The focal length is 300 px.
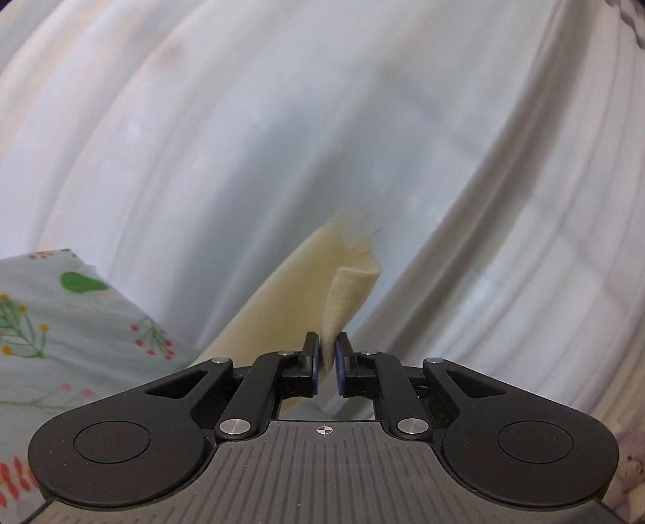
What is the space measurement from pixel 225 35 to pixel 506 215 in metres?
0.507

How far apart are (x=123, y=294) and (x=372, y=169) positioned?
0.432 m

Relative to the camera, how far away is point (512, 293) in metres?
0.439

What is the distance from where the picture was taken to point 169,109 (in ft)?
1.138

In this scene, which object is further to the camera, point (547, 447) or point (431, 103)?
point (431, 103)

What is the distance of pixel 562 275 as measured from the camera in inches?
17.29

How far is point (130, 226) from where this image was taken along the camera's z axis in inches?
15.39

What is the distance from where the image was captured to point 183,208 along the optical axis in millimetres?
391

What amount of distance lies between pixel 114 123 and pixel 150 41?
0.458 ft

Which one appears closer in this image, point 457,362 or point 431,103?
point 431,103

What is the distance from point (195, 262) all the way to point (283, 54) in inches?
12.67

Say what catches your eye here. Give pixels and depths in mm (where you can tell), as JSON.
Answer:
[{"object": "flowered sheet", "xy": [61, 323]}, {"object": "white curtain", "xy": [282, 141], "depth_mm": 370}]

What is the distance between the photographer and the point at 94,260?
1.317 ft

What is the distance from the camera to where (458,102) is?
0.358 meters

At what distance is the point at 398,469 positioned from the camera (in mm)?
47

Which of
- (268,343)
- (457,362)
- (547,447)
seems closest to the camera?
(547,447)

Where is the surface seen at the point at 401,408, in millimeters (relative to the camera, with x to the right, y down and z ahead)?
(19, 35, 68)

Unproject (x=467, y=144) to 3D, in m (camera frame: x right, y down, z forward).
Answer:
(0.205, -0.175, 0.372)
